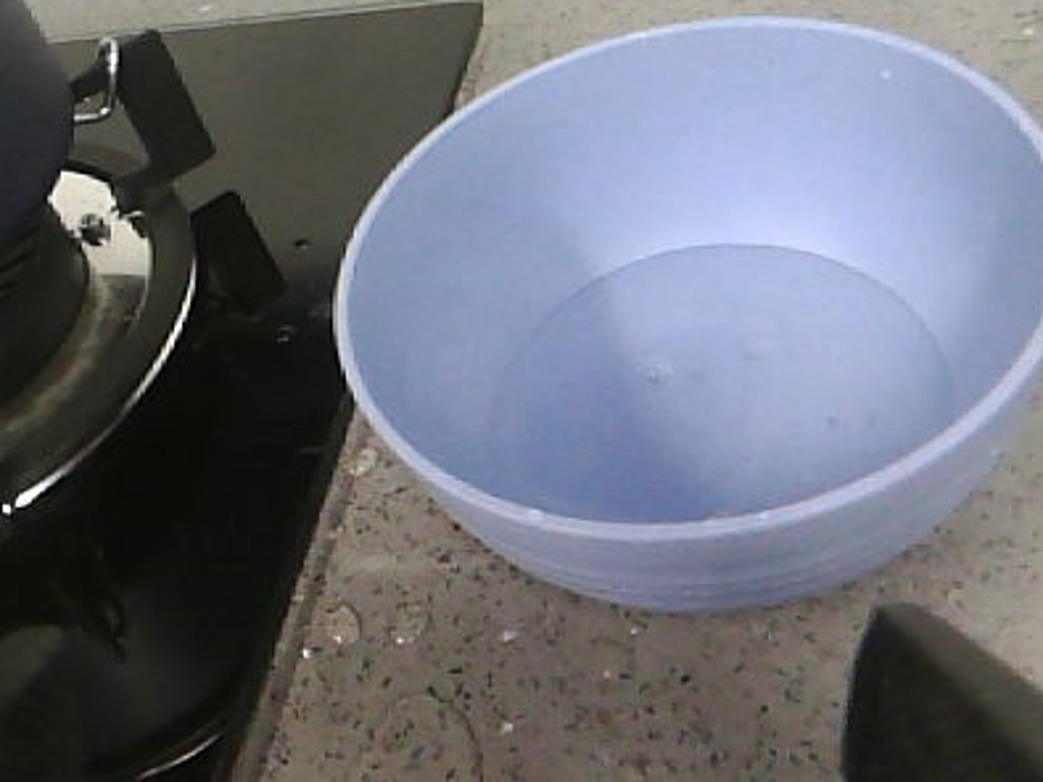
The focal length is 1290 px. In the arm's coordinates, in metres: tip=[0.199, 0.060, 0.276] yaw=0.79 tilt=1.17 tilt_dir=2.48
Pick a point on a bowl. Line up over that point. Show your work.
Bowl: at (714, 318)
Where the gripper would land: below the picture
Error right in the picture ≈ 0.030 m
Error up in the picture ≈ 0.177 m
Picture right, in the arm's axes = (cos(yaw), sin(yaw)) = (cos(0.79), sin(0.79)) = (0.704, 0.710)
Picture up, in the arm's axes = (-sin(yaw), cos(yaw)) = (-0.710, 0.704)
Move = error right × picture right + error up × picture up = 0.030 × (0.704, 0.710) + 0.177 × (-0.710, 0.704) = (-0.105, 0.146) m
Goal = tip + move = (0.199, 0.060) + (-0.105, 0.146) = (0.094, 0.206) m
Distance to move = √((-0.105)² + 0.146²) = 0.180 m
Lined up already (within 0.02 m)? 0.180 ≥ 0.02, so no
